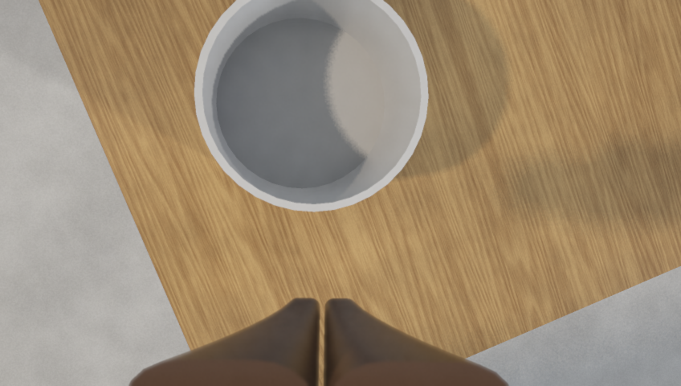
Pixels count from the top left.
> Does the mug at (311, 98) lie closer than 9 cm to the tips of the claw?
Nope.
